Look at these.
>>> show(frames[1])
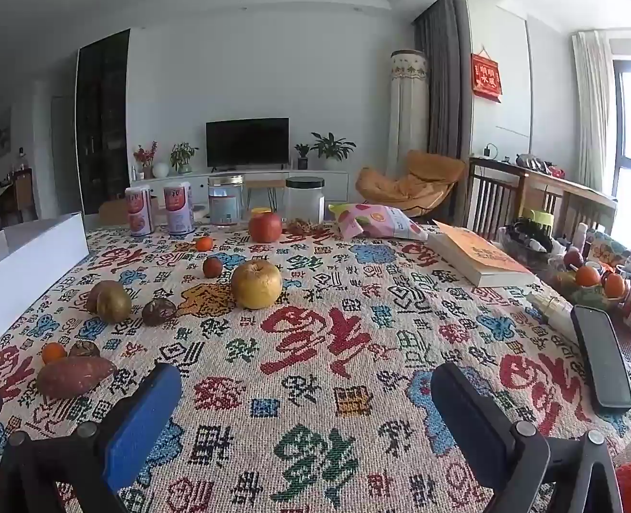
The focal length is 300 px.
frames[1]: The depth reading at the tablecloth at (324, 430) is 20.3cm.
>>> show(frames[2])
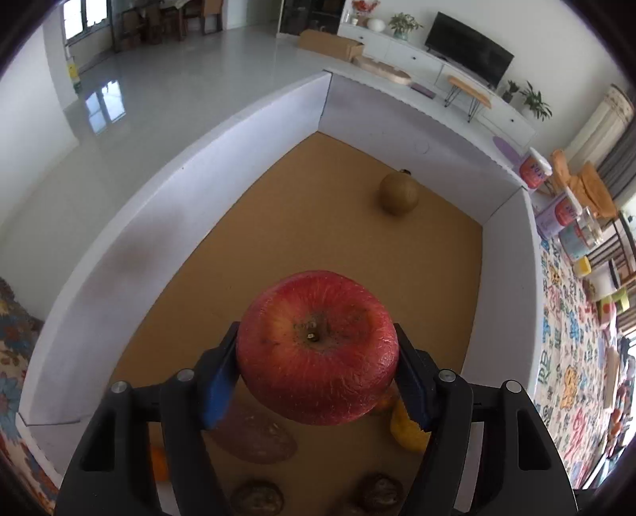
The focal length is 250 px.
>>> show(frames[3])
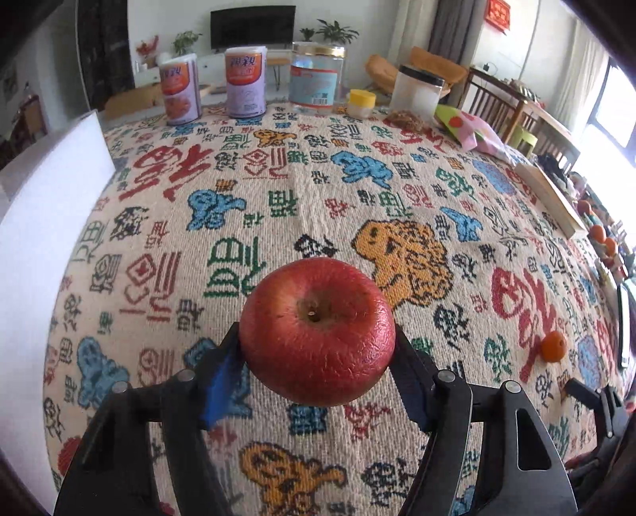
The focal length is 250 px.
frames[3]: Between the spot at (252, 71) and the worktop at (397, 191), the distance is 27.2cm.
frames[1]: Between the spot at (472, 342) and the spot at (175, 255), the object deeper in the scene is the spot at (175, 255).
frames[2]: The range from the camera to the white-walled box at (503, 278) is 20.4cm.
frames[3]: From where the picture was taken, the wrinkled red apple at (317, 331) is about 8.3cm away.
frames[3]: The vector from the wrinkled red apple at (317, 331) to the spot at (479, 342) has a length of 15.8cm.
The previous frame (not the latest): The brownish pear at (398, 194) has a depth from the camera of 23.3cm.
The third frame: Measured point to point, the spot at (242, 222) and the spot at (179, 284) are 7.6cm apart.
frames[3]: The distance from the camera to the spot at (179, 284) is 16.6cm.
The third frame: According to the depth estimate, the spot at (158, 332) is 14.2cm from the camera.
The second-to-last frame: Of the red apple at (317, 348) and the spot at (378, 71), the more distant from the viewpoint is the spot at (378, 71).
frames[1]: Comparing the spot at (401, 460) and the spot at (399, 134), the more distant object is the spot at (399, 134).
